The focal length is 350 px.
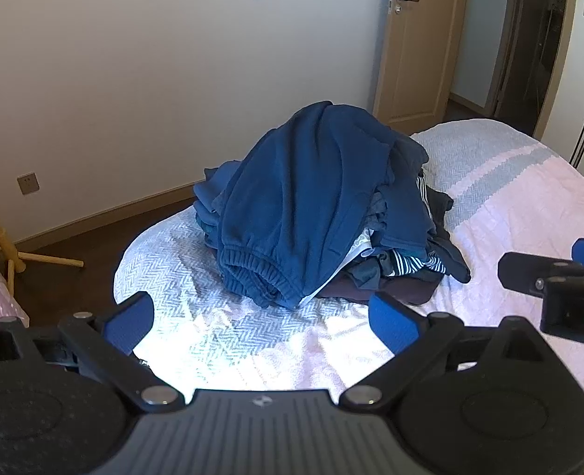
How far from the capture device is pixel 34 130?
111.8 cm

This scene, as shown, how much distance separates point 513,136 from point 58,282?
77.90 inches

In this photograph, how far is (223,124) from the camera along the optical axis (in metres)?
1.625

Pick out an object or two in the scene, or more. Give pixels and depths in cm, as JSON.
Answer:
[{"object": "blue sweatpants", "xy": [301, 203], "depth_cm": 49.1}, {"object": "bed", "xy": [548, 212], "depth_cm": 85.6}]

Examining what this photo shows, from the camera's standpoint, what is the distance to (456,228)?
778 millimetres

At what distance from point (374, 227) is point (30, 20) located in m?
1.383

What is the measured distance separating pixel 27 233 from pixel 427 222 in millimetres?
1712

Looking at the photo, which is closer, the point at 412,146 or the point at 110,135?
the point at 412,146

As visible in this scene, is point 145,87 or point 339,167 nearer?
point 339,167

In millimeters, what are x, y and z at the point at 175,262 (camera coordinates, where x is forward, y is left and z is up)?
(580, 201, -45)

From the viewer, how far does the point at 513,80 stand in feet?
8.863

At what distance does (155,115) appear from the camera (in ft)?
4.628

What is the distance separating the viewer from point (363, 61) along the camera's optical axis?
180.9cm

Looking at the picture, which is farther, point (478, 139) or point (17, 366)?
point (478, 139)

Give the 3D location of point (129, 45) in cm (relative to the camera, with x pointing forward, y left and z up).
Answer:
(114.2, 64.4, 77.4)

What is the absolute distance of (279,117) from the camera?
1.771 m

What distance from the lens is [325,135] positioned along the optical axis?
0.555m

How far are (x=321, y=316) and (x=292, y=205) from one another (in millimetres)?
179
